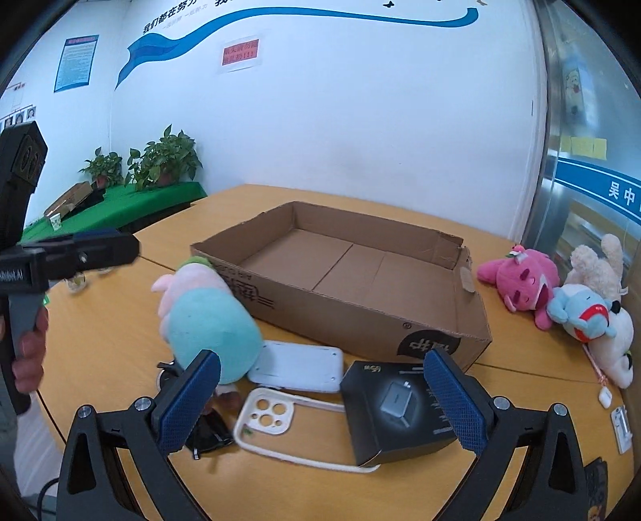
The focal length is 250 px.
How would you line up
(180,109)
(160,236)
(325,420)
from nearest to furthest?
1. (325,420)
2. (160,236)
3. (180,109)

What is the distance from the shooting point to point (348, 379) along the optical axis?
229 millimetres

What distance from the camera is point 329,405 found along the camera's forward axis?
23.7 centimetres

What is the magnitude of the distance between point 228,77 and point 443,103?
1016 millimetres

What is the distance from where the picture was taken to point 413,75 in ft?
2.174

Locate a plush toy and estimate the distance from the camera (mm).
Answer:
[208, 321], 209 mm

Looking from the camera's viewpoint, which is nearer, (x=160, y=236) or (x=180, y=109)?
(x=160, y=236)

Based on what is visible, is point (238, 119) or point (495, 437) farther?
point (238, 119)

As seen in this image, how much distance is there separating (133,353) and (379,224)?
0.542m

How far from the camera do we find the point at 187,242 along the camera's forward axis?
54.9cm

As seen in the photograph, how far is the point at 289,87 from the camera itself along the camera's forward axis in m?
0.841

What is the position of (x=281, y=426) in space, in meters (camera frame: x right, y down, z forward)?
(-0.040, 0.151, 0.216)

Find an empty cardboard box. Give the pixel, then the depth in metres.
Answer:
[361,321], 0.264 metres

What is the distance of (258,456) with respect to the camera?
18.5 centimetres

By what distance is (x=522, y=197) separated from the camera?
73.1cm

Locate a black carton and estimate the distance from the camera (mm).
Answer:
(397, 409), 186 mm

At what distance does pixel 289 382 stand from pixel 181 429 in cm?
18.9

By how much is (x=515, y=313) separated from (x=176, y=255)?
76.3 cm

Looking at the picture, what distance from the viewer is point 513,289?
38.5cm

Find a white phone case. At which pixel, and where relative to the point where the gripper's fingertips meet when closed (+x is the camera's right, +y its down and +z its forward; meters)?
(265, 417), offset (-0.060, 0.110, 0.096)

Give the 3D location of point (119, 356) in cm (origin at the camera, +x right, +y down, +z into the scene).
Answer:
(-28.5, 11.1, 24.9)
